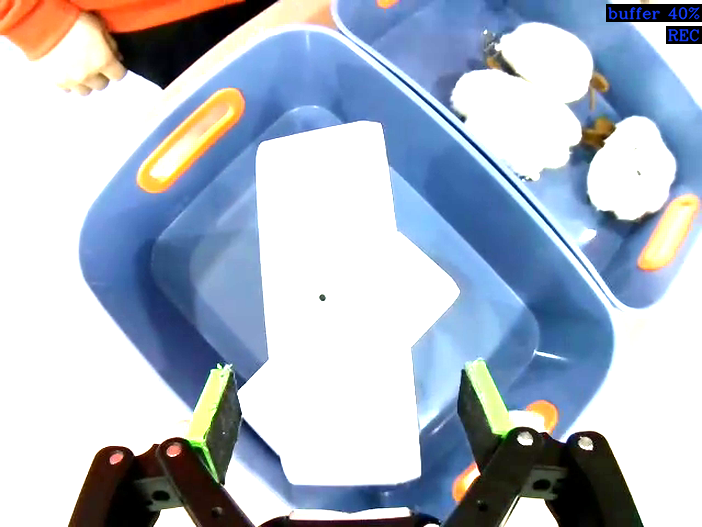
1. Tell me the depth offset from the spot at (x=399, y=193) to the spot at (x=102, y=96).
~92.0cm
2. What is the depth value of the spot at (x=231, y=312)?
~27.1cm
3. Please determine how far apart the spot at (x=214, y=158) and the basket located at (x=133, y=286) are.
~10.2cm
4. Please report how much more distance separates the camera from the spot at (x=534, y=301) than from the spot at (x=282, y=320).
~8.9cm
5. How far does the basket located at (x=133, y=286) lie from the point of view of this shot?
~23.2cm
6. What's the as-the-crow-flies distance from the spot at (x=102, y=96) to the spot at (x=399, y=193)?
~146.8cm
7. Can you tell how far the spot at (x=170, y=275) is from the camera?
~27.0cm
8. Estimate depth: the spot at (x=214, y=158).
~25.5cm
